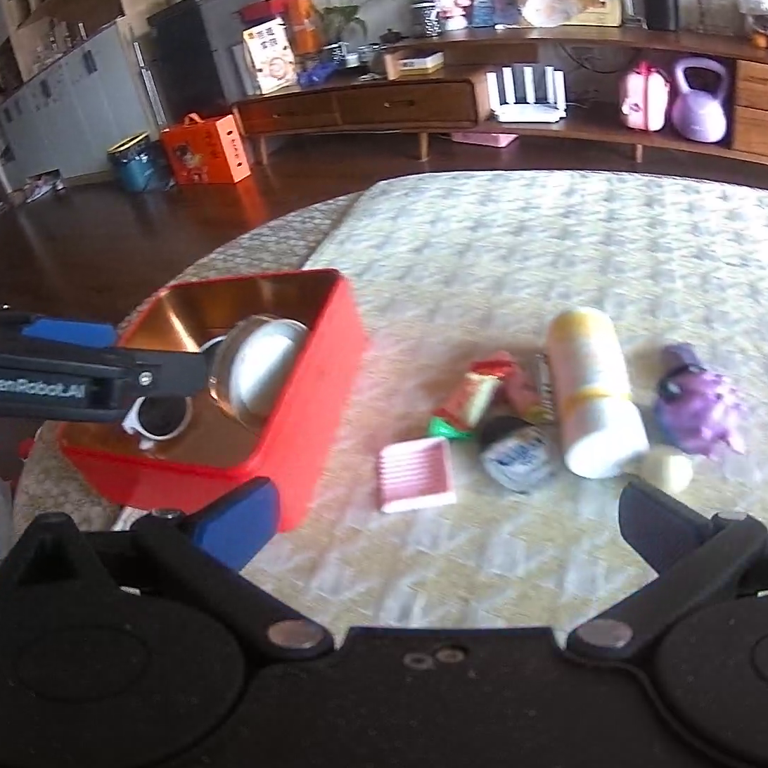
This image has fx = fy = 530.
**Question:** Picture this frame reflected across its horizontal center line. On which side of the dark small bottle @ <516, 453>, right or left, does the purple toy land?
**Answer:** right

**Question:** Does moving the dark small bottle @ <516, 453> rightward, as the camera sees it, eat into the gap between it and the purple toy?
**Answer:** yes

